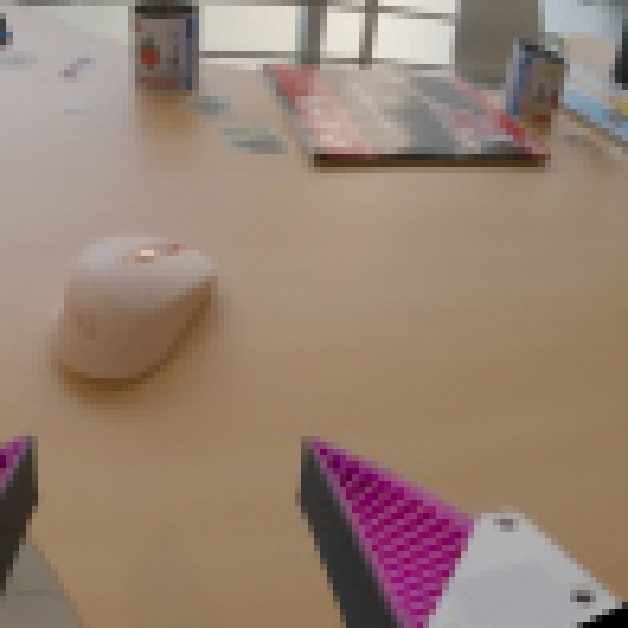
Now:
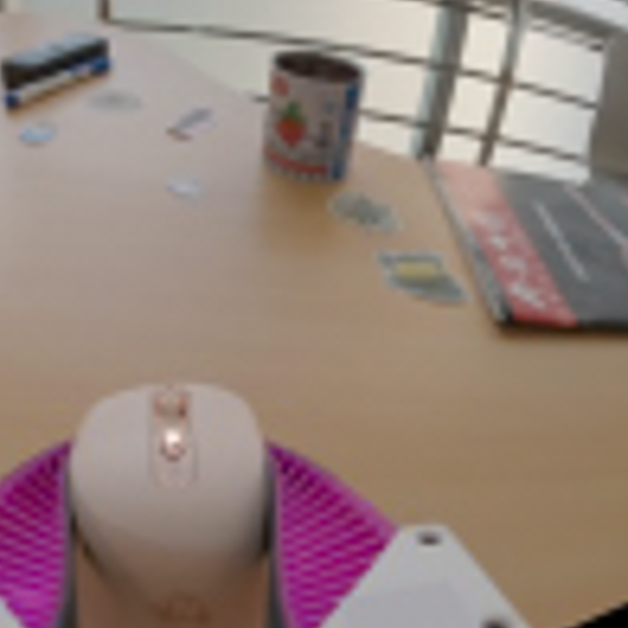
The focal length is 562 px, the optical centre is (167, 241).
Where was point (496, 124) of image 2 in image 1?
[368, 49]
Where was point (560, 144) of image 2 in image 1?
[427, 57]
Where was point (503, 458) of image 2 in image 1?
[317, 234]
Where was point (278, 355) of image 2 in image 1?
[151, 193]
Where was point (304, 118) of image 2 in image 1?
[158, 47]
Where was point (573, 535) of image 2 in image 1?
[384, 278]
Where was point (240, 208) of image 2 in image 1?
[118, 115]
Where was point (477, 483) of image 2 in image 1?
[298, 249]
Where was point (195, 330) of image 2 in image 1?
[94, 187]
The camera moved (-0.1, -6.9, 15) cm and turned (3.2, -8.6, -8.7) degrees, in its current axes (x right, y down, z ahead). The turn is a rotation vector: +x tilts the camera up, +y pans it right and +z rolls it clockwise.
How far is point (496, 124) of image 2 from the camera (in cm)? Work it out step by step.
In image 1: (368, 49)
Lens distortion: too large to triangulate
Estimated depth ≈ 157.9 cm
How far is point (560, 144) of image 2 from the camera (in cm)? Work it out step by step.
In image 1: (427, 57)
Lens distortion: too large to triangulate
Estimated depth ≈ 159.4 cm
